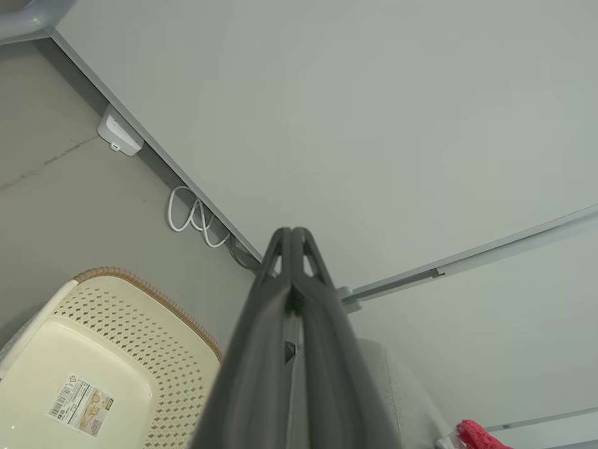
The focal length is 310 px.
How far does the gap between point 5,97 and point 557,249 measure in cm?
127.0

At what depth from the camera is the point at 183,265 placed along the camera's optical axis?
72.1 centimetres

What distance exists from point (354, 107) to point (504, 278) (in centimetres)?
67.3

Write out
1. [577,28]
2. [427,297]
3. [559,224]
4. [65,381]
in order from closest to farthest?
[65,381], [577,28], [559,224], [427,297]

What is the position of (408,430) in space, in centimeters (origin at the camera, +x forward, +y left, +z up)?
(55.4, -20.2, -37.8)

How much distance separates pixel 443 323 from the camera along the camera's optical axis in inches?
39.83

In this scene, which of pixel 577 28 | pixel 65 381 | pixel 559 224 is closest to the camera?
pixel 65 381

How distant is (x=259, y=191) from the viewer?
2.457ft

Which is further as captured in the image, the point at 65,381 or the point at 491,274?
the point at 491,274

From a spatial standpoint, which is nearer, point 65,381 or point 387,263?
point 65,381

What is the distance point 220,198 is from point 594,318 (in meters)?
1.209

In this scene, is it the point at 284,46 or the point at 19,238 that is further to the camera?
the point at 284,46

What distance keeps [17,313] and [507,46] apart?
896mm

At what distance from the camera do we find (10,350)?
270 millimetres

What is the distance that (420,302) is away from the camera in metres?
0.960

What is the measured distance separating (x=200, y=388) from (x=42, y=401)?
0.211 meters

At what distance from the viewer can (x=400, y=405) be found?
59.0 centimetres

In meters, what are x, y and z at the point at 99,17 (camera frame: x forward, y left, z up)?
(0.536, 0.371, 0.386)

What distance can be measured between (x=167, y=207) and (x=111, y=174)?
0.480 feet

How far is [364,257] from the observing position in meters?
0.859

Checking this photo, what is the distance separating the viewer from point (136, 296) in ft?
1.427

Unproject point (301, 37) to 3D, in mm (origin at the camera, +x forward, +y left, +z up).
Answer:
(538, -5, 340)

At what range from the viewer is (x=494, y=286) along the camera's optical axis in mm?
888
